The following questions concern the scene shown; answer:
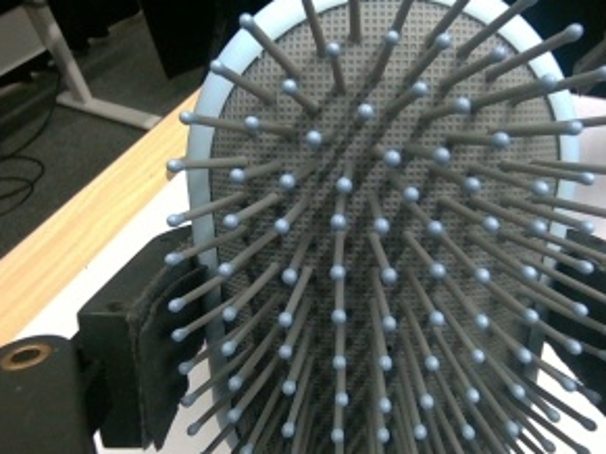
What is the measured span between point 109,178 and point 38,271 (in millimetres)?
121

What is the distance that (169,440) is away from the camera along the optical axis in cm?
27.6

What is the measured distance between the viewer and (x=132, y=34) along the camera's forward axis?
216.8 centimetres

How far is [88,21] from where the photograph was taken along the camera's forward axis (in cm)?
207.6

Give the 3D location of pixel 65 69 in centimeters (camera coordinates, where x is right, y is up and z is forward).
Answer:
(-83.3, 55.5, 162.7)

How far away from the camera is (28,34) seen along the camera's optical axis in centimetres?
154.8

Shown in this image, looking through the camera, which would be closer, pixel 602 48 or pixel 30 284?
pixel 602 48

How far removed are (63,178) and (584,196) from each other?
152.4cm

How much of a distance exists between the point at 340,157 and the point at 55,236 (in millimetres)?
417

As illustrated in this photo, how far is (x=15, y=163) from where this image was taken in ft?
5.157

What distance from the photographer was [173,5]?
4.783 feet

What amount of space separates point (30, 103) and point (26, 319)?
1773 mm

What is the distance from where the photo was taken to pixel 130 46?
2.083m

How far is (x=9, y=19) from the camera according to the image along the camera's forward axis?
4.871ft

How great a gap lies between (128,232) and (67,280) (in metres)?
0.062

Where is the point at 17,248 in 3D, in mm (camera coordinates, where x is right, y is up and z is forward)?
(-256, -20, 420)

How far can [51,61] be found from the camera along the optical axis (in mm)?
1953

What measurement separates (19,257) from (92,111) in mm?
1473

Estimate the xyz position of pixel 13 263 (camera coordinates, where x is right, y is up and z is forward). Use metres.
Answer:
(-0.253, -0.032, 0.409)
